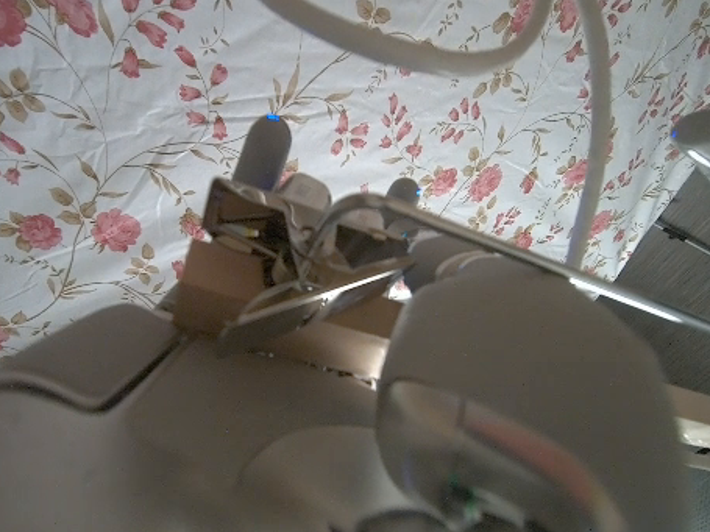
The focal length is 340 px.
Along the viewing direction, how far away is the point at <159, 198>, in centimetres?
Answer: 41.0
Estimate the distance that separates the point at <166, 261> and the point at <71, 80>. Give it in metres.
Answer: 0.224
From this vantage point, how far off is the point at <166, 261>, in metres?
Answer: 0.459
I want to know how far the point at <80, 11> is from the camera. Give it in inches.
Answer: 11.4
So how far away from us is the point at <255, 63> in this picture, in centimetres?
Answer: 38.3
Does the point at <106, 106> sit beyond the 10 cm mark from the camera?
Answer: yes
